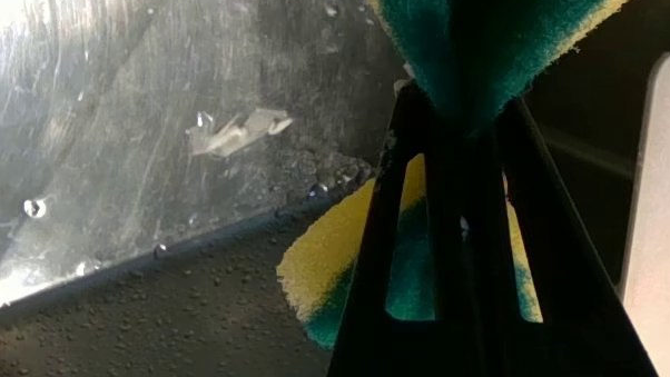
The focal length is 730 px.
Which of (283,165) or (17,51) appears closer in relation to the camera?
(17,51)

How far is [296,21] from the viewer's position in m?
0.495

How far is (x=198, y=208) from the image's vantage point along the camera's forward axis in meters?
0.493

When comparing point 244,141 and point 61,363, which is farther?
point 244,141

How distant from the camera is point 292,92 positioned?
51.0 cm

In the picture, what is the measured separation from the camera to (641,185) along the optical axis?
41.1 cm

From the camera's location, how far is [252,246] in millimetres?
505

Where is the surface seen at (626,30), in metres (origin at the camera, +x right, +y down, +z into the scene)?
(0.231, -0.125, 0.554)

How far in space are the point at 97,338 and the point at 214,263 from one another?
9.0 cm

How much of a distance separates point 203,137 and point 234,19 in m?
0.079

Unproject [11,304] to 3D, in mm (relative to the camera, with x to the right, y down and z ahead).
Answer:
(-184, 65, 440)

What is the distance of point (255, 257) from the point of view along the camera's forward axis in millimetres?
495

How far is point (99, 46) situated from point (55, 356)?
0.173 meters

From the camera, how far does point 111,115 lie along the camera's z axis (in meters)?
0.441

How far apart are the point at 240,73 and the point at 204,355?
0.592 ft

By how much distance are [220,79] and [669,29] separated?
0.332 m

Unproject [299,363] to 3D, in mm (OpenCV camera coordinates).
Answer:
(-18, 94, 406)

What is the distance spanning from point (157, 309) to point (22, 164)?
11.3cm

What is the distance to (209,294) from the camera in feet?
1.519

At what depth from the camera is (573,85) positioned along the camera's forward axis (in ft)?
1.977

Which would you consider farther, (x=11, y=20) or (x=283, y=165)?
(x=283, y=165)
